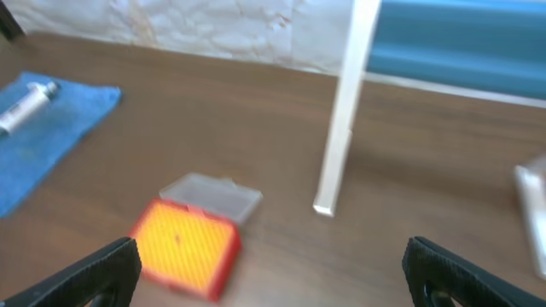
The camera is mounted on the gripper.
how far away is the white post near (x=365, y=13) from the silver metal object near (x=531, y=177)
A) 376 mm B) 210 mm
A

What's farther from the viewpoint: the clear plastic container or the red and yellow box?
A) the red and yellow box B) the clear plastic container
B

